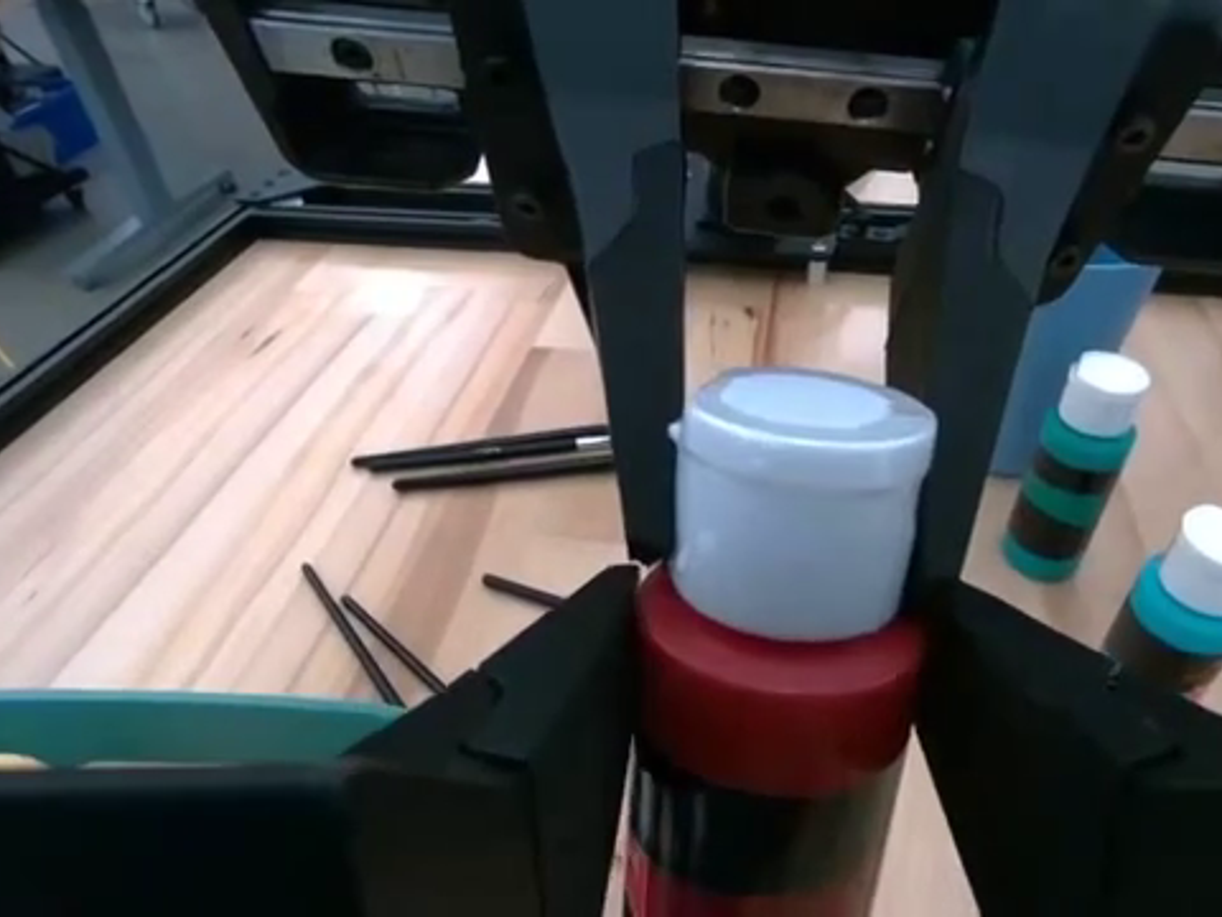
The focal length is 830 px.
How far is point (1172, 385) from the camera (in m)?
0.464
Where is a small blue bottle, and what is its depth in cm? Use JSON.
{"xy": [1085, 441], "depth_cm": 30.8}
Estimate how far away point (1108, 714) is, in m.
0.065
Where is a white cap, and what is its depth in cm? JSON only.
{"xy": [1220, 559], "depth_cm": 23.5}
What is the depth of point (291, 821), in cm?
3.5
